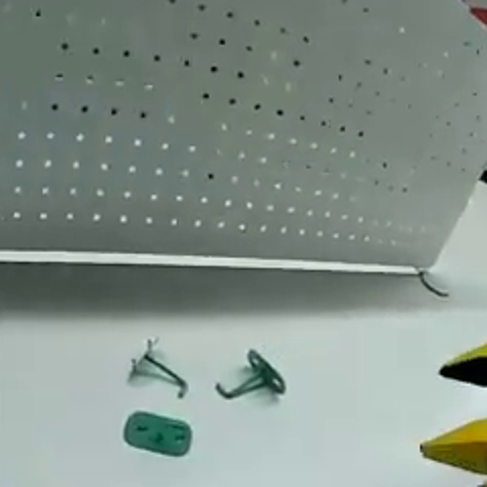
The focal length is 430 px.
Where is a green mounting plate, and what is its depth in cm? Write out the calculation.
Pixel: (163, 435)
Endpoints: (124, 426), (190, 442)
Apparent span = √((190 − 124)² + (442 − 426)²) = 68 px
Real span ≈ 4.4 cm
Distance = focal length × real span / apparent span = 430 × 4.4 / 68 = 27.8 cm
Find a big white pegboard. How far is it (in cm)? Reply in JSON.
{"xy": [222, 80], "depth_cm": 34.4}
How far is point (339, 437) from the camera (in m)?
0.32
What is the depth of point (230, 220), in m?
0.44
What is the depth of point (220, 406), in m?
0.31
